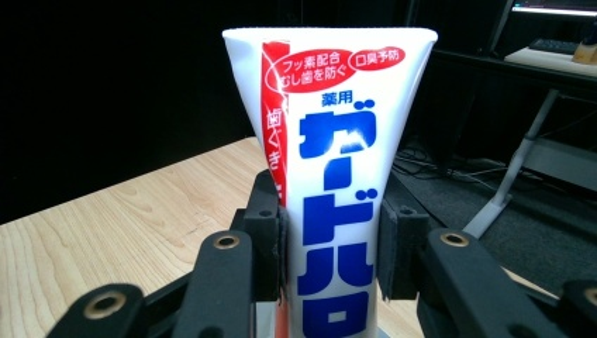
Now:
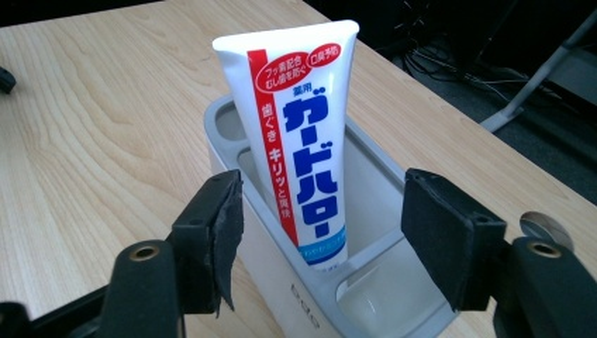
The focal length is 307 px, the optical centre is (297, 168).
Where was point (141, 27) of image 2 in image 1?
[128, 205]
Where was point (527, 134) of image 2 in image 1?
[525, 220]
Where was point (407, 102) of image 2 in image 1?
hidden
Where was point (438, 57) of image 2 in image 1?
[417, 157]
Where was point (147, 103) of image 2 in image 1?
hidden
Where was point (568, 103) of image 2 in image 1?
[550, 183]
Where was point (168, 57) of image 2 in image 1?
[154, 235]
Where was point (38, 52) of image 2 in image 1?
[16, 254]
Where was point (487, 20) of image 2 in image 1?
[451, 122]
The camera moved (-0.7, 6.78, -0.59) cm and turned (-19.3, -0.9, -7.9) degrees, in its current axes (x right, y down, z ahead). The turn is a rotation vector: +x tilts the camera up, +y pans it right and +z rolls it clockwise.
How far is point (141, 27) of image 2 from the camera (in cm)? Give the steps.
Match in image 1: (128, 205)
Lens distortion: small
Without the rotation = (128, 205) rotated by (19.3, 0.9, 7.9) degrees = (133, 77)
Shift in y = 77 - 27 = 50 px
Pixels from centre = 77 - 168 = -91 px
Depth = (focal length × move down - pixels from centre × move ahead) / shift = (307 × 6.78 - (-91) × (-0.59)) / 50 = (2081.46 - 53.69) / 50 = 2027.77 / 50 = 40.6 cm
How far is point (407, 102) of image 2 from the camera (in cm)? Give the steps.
Match in image 1: hidden, so can't triangulate
Estimated depth ≈ 38.9 cm
